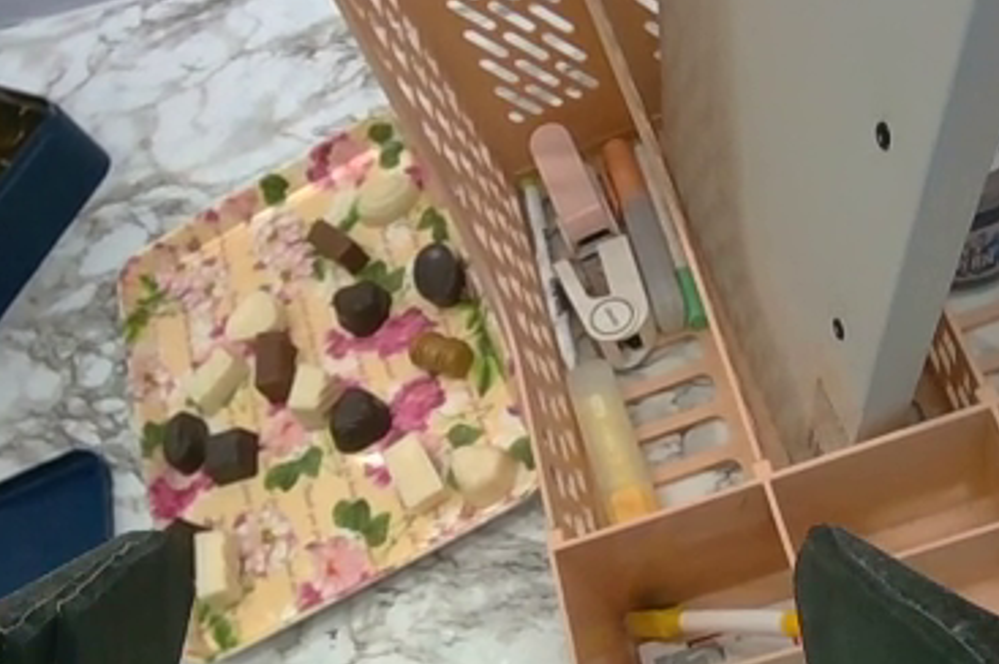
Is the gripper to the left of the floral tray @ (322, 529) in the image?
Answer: no
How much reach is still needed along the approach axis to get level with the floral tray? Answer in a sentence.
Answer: Ignoring sideways offset, the floral tray is ahead of the fingertips along the tool axis by 226mm.
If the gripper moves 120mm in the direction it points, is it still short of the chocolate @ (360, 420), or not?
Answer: yes
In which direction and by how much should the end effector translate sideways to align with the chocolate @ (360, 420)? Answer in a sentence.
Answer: The sideways correction needed to align the end effector with the chocolate @ (360, 420) is 78mm left.
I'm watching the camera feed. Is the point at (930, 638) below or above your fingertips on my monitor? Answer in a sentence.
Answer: In the image, the point at (930, 638) is below the fingertips.
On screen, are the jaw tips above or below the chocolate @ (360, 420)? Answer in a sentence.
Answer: In the picture, the jaw tips are below the chocolate @ (360, 420).
